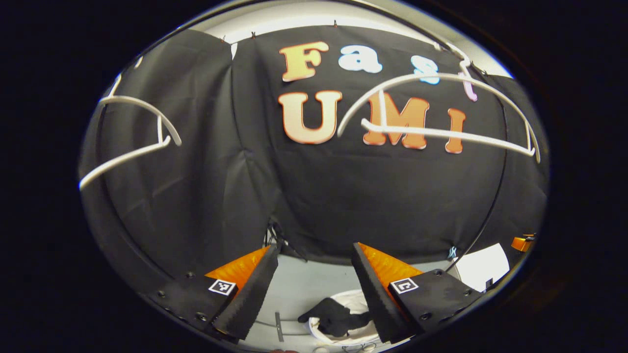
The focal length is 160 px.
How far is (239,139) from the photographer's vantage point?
0.826m

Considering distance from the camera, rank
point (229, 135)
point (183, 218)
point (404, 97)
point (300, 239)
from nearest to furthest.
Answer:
point (183, 218)
point (404, 97)
point (229, 135)
point (300, 239)

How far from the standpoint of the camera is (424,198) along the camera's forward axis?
2.541 ft

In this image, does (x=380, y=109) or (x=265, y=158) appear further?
(x=265, y=158)

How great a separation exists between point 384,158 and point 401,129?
20.0 cm

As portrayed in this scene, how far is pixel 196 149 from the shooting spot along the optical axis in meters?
0.555

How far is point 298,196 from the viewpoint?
98.8cm

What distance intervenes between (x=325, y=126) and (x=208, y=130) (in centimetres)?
59.7

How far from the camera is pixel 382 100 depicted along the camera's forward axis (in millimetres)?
640

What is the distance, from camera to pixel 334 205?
3.128 ft

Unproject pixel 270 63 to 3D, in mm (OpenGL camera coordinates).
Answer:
(-251, 765, -667)

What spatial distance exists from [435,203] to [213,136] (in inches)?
52.67

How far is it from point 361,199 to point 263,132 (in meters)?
0.738

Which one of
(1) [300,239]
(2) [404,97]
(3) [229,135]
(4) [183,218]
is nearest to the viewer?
(4) [183,218]

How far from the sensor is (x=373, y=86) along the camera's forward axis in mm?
627

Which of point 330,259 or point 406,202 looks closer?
point 406,202

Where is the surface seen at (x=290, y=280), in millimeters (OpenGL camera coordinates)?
(-179, -933, -995)

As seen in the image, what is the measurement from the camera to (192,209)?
537mm

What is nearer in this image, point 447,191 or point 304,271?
point 447,191

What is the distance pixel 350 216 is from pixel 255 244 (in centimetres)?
67.3

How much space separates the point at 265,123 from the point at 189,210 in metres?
0.672

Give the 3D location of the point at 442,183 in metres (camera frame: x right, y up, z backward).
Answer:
(0.770, -0.037, -0.695)

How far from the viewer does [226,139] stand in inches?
28.80
